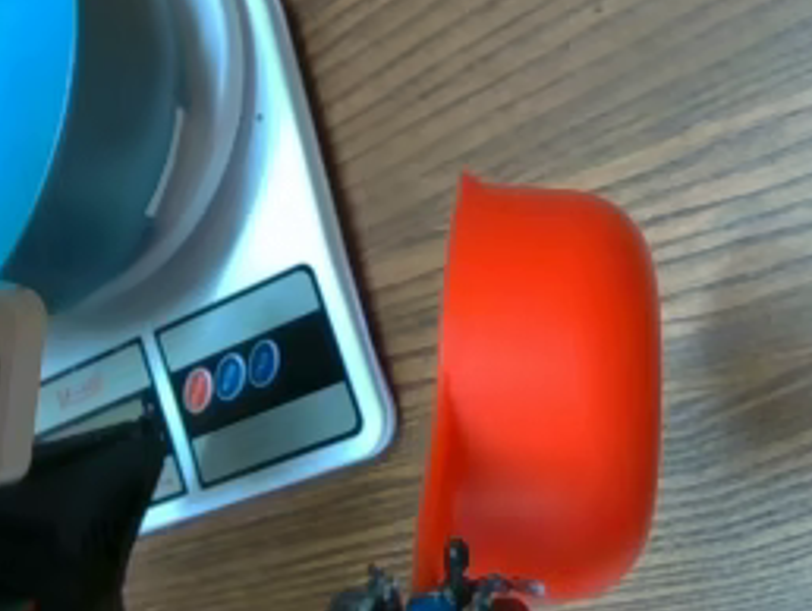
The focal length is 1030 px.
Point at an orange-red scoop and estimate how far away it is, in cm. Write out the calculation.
Position in the image: (542, 461)
Opposite edges: (528, 577), (571, 192)
Span in the image = √((571 − 528)² + (577 − 192)²) = 387 px
Real span ≈ 5.3 cm
Depth = focal length × real span / span in the image = 1030 × 5.3 / 387 = 14.1 cm
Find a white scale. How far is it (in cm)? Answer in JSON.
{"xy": [221, 341], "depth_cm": 33.3}
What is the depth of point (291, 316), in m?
0.322
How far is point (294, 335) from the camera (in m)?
0.321
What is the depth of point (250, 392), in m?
0.329
